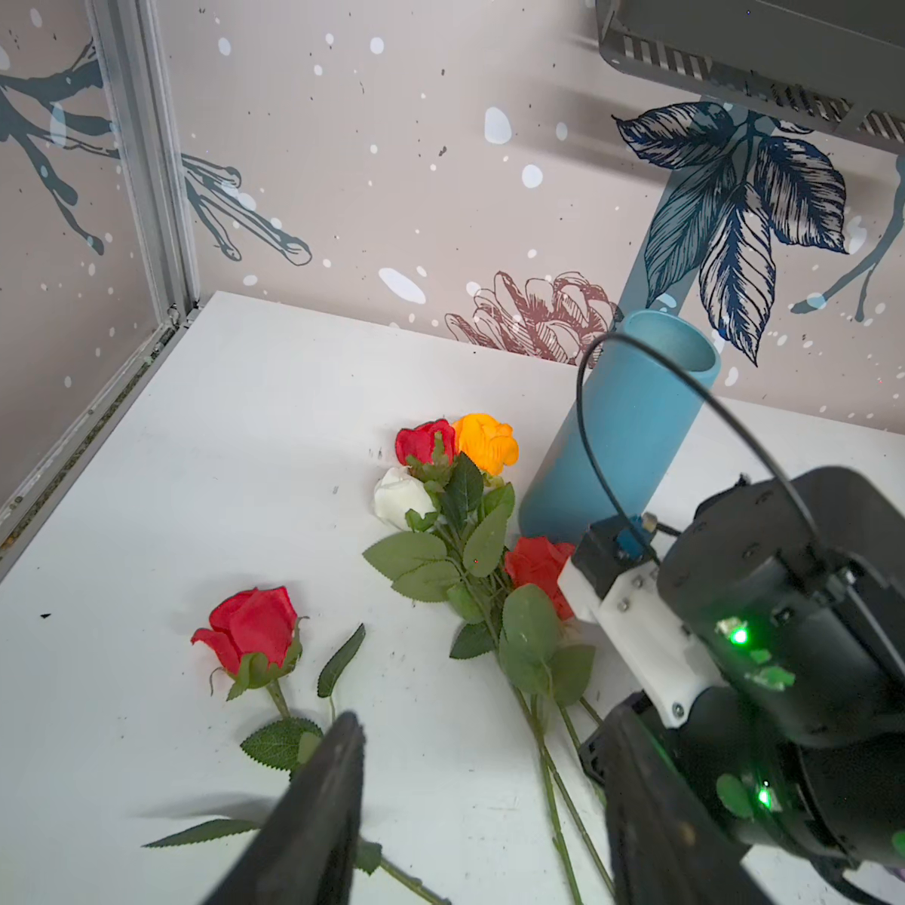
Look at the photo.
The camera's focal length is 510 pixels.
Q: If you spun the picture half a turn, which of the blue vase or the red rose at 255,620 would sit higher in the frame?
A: The red rose
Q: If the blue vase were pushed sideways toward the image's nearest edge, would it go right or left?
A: Right
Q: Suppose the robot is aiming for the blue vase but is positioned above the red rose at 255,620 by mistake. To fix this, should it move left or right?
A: Right
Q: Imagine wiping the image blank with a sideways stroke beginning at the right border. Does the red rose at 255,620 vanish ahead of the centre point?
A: No
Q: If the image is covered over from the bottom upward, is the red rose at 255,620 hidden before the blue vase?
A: Yes
